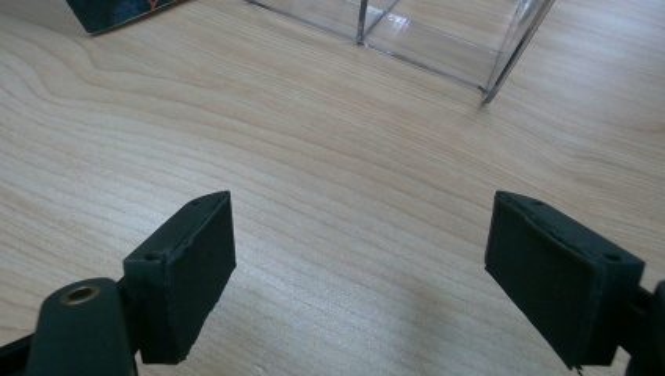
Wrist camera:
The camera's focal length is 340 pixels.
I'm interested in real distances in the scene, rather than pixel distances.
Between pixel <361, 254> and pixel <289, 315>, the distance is 0.035 m.
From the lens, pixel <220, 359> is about 0.111 m away.
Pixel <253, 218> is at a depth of 0.139 m.
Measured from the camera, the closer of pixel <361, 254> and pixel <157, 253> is pixel <157, 253>.
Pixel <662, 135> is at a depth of 0.180 m.
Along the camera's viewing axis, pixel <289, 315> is 0.120 m out.
